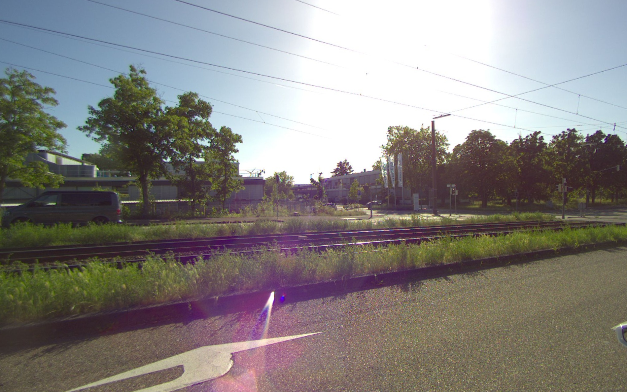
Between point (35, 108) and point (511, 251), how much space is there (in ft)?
103

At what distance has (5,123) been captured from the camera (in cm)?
2260

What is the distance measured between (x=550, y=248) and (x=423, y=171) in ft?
200

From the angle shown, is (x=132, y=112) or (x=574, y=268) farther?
(x=132, y=112)

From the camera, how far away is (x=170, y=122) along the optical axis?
20536mm

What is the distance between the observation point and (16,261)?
6.85m

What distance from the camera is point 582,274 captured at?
6121 millimetres

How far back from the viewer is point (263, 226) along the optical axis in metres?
13.4

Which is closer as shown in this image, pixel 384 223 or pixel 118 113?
pixel 384 223

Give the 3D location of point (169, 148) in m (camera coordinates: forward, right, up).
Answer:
(23.02, -10.12, 3.23)

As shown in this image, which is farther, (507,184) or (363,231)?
(507,184)

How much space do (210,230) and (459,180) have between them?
4973 cm

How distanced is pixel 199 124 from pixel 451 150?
4287 cm

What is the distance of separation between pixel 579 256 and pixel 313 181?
102 feet

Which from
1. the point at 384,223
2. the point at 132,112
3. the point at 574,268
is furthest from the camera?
the point at 132,112

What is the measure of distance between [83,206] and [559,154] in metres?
70.7

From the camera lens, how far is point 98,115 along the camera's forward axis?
73.7 feet

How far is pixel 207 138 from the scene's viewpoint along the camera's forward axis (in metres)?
27.1

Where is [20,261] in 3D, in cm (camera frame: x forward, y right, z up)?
(693, -620, -132)

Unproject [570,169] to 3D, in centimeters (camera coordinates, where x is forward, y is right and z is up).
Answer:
(5593, 4450, 435)

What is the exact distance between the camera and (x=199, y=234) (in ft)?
38.2

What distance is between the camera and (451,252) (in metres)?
7.21

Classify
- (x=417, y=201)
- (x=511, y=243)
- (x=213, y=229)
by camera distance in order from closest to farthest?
(x=511, y=243) → (x=213, y=229) → (x=417, y=201)
